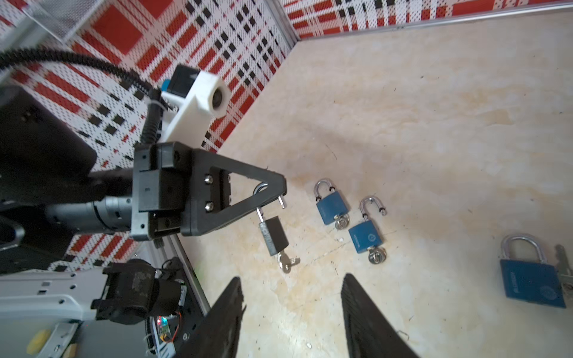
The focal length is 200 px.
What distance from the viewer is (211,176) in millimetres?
167

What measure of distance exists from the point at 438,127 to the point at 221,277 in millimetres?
471

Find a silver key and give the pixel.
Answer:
(286, 263)

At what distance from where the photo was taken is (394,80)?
413mm

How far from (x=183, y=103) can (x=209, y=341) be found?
0.171 metres

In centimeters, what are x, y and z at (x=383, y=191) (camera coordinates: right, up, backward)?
(14.9, -2.4, -32.2)

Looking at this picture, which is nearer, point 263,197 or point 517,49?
point 263,197

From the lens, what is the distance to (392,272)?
0.267 meters

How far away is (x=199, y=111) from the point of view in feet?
0.623

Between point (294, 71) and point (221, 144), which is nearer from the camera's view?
point (294, 71)

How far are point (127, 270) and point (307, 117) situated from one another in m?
0.458

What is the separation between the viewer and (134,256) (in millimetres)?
621

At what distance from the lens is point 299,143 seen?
1.547ft

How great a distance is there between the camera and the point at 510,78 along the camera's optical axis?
0.301m

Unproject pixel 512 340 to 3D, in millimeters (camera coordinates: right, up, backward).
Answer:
(214, -149, -193)

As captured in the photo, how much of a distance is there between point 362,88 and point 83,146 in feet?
1.520

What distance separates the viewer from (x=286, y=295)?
325 millimetres

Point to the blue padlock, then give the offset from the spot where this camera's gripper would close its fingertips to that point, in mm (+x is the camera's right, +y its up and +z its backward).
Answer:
(330, 207), offset (69, -1, -245)

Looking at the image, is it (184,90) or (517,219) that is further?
(517,219)

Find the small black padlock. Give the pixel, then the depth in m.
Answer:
(272,236), 0.174 m
